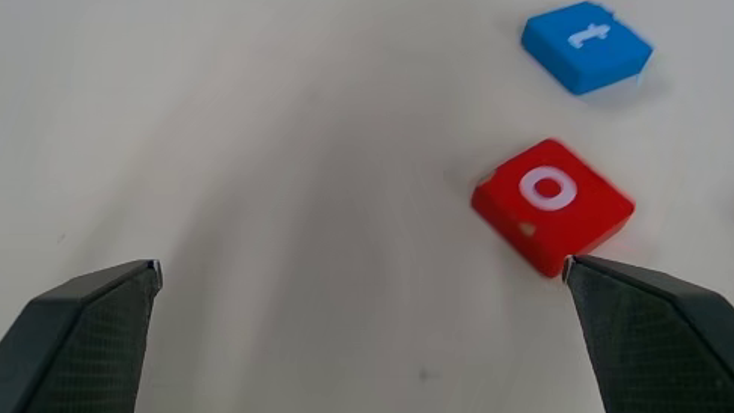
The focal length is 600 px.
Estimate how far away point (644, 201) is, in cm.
17.1
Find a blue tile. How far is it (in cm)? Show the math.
Pixel: (582, 45)
Edges: (550, 13), (621, 78)
Size in pixels = √((621 - 550)² + (78 - 13)²) = 96 px
True size ≈ 3.3 cm
Depth = focal length · true size / size in pixels = 600 · 3.3 / 96 = 20.6 cm
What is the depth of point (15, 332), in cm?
7.0
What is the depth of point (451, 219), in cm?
16.8
